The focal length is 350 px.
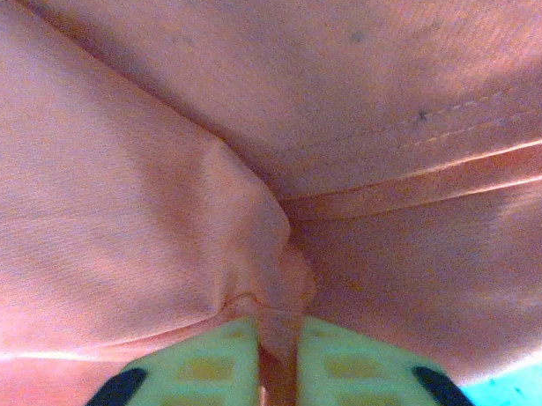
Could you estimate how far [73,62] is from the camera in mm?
87

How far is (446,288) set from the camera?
0.10 m

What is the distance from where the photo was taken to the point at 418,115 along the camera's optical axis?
0.291 feet

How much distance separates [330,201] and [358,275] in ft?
0.08

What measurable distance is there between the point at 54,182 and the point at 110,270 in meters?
0.03

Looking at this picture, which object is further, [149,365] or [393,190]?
[393,190]

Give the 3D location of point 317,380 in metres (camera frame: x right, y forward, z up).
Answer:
(0.008, 0.060, -0.031)

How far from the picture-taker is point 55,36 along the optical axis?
8.6 centimetres

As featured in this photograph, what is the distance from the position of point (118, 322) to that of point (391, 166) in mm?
93

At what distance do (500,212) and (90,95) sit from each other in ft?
0.37

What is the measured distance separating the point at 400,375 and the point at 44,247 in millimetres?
98

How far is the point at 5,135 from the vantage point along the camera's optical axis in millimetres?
90

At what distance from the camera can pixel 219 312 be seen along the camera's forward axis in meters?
0.10

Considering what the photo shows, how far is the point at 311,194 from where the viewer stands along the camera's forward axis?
9.9 centimetres

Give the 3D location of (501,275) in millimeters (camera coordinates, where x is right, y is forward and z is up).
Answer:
(66, 97, -21)

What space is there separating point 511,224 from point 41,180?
0.424 ft

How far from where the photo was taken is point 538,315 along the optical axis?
0.10m

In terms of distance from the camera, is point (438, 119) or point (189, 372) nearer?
point (189, 372)

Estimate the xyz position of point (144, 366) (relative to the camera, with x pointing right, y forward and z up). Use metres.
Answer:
(-0.024, 0.065, -0.031)

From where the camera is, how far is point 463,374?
4.08 inches
